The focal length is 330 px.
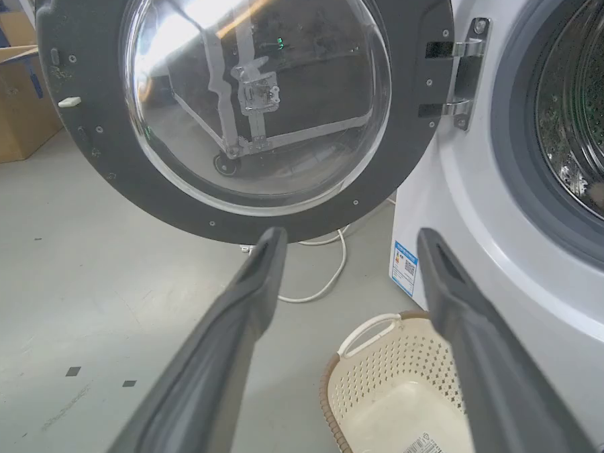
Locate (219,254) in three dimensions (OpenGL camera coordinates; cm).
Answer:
(-21.6, -7.3, -90.9)

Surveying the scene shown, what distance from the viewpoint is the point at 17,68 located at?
57.81 inches

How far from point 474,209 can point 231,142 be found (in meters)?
0.357

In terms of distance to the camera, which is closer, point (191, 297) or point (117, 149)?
point (117, 149)

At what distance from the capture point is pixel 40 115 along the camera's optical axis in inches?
62.50

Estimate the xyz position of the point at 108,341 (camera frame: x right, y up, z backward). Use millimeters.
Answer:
(-389, -232, -709)

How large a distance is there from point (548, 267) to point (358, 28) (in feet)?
1.205

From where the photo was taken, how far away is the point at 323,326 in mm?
685

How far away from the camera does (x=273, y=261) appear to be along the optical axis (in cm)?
9.6

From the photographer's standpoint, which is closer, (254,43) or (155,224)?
(254,43)

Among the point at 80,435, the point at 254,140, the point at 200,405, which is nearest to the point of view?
the point at 200,405

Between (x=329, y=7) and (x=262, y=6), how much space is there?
64 mm

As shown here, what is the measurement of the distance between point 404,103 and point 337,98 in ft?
0.364

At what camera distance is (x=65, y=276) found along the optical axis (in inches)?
34.65

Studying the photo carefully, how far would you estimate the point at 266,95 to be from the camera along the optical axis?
0.348 meters

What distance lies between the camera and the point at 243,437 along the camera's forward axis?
524 millimetres

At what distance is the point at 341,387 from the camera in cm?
49.1

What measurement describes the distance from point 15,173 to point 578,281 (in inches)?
73.10

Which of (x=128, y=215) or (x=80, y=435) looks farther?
(x=128, y=215)

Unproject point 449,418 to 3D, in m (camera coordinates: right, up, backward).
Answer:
(0.238, -0.312, -0.507)

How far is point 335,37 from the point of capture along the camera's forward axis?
1.008 feet

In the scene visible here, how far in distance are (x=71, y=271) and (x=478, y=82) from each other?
3.277 feet

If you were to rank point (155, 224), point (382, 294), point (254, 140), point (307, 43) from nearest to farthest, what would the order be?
point (307, 43), point (254, 140), point (382, 294), point (155, 224)
